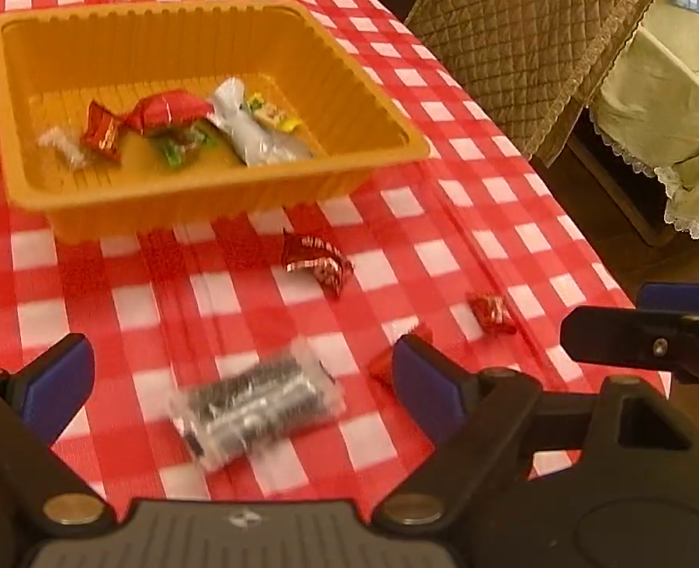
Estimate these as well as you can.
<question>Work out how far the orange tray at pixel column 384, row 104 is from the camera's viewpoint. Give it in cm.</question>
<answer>The camera is 41.3 cm from the orange tray at pixel column 384, row 104.</answer>
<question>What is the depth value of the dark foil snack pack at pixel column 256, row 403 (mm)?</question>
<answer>Somewhere near 286 mm.</answer>
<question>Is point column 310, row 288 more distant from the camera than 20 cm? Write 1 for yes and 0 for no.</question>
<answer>1</answer>
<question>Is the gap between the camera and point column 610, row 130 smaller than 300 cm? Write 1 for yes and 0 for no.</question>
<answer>1</answer>
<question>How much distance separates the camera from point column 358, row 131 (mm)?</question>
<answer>431 mm.</answer>
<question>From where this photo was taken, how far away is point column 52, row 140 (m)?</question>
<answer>The depth is 0.354 m.</answer>
